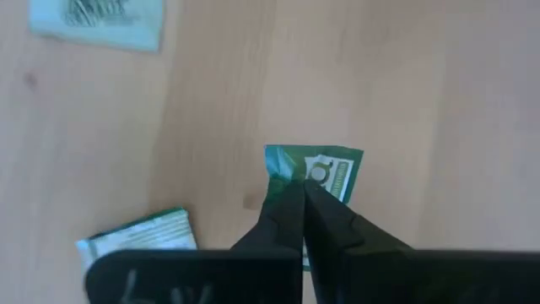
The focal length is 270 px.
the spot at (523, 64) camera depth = 6.0 in
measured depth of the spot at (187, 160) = 5.3 in
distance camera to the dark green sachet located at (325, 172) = 4.3 in
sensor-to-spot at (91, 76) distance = 5.1 in
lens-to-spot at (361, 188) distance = 5.6 in
